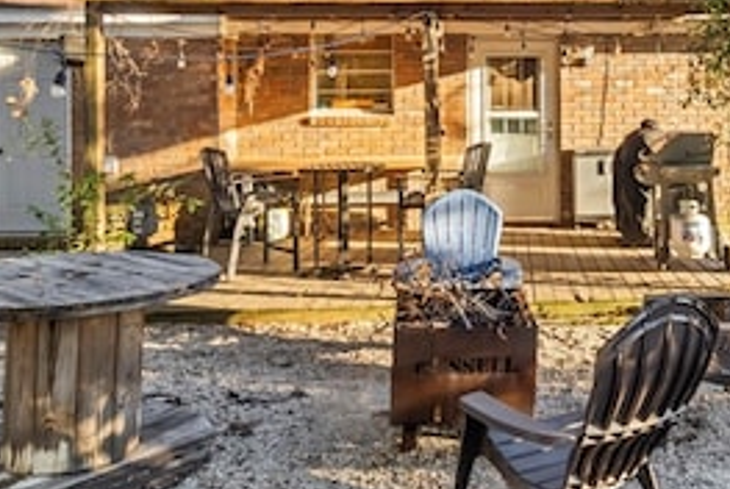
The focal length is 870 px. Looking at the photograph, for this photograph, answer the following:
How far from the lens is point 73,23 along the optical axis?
10.1 metres

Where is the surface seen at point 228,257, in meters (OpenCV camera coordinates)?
(-1.19, 0.08, 8.55)

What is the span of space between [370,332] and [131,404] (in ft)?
8.28

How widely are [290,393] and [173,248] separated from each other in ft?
14.3

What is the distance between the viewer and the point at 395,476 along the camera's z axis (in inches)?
166

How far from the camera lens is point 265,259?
29.2 ft

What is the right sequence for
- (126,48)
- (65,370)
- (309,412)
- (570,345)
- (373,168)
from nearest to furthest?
(65,370) < (309,412) < (570,345) < (373,168) < (126,48)

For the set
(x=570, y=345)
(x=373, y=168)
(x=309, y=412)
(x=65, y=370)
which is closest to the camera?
(x=65, y=370)

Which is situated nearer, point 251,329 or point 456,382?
point 456,382

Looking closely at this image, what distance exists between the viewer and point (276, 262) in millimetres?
8847

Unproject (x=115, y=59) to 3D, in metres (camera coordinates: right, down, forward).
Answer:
(-2.76, -2.15, 10.45)

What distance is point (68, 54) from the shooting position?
10.0 m

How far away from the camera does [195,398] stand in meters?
5.50

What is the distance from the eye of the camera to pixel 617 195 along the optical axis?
30.5 feet

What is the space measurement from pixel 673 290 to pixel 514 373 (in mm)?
2974

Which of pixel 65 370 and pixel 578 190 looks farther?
pixel 578 190

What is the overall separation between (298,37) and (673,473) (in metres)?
7.83

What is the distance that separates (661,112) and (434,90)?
3.76 m

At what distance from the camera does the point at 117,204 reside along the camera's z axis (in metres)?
9.70

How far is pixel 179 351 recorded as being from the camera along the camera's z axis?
6.55 metres

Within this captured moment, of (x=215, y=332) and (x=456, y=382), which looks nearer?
(x=456, y=382)

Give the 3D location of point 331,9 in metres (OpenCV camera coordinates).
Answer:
(-0.34, -2.61, 9.66)

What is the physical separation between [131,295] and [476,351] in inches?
61.5
